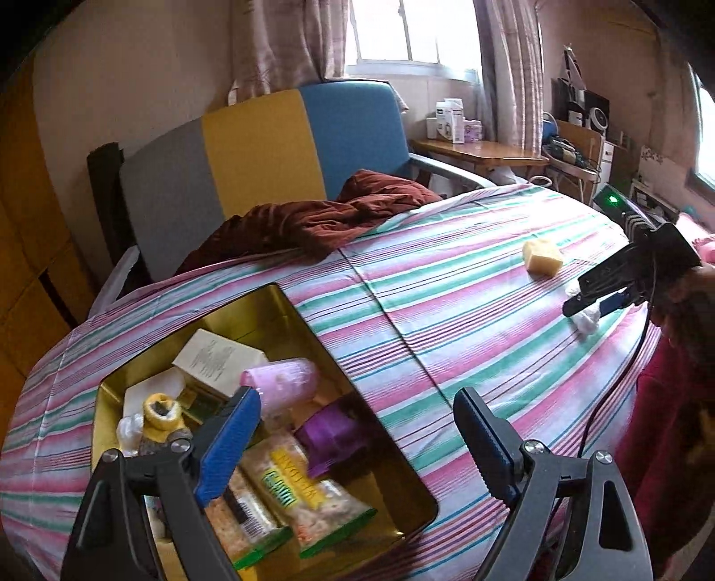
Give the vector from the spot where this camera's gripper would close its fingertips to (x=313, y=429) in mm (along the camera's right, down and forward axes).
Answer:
(-30, 49, 53)

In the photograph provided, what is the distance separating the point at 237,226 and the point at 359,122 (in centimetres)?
71.0

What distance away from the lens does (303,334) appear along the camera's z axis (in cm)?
27.3

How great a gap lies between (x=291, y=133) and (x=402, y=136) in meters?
0.44

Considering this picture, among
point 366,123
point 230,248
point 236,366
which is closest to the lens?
point 236,366

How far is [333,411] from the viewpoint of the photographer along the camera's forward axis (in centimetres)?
19.7

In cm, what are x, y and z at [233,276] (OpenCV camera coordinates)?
(-20.4, -6.1, 42.5)

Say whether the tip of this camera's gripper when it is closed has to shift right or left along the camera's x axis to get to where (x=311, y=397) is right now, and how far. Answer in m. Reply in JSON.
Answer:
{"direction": "left", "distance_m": 0.037}

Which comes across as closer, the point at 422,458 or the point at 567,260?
the point at 422,458

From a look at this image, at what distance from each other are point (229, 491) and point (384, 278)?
0.31 metres

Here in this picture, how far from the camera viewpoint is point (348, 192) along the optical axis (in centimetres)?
73.0

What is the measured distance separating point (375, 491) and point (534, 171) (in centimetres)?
148.4

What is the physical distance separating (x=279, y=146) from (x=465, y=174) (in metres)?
0.64

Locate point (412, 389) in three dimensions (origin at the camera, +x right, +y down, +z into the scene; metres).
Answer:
(0.052, 0.070, 0.241)

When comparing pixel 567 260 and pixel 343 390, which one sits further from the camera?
pixel 567 260

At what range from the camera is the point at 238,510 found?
14.6 cm

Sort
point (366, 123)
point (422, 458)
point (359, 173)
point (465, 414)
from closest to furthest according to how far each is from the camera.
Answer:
point (465, 414)
point (422, 458)
point (359, 173)
point (366, 123)

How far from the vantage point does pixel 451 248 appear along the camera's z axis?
418mm

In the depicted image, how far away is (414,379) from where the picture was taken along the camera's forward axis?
0.817 ft

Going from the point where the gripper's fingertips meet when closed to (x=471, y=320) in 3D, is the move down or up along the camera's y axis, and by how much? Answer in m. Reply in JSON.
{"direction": "up", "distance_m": 0.026}

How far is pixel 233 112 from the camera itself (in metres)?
0.71

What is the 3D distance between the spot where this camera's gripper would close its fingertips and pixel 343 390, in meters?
0.10

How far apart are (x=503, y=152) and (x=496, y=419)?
1354mm

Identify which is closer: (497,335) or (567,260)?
(497,335)

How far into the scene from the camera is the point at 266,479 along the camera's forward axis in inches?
6.50

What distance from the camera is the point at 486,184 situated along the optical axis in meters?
0.69

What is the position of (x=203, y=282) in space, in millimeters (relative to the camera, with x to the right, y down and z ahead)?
(-269, -54, 431)
